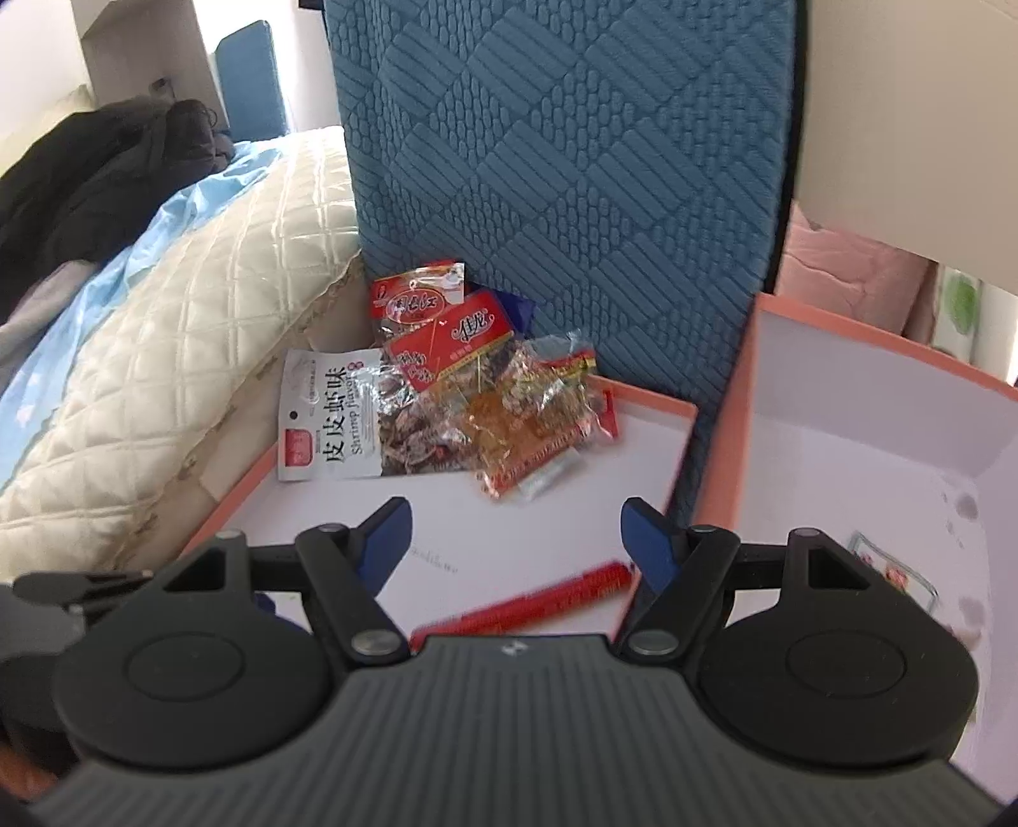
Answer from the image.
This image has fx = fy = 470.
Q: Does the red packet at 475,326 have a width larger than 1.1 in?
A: yes
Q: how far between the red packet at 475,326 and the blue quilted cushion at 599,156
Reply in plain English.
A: About 6.4 in, straight-line.
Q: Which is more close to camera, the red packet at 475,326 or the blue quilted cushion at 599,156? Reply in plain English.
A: Pretty sure it's the blue quilted cushion.
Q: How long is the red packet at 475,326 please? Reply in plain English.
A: It's about 3.8 in long.
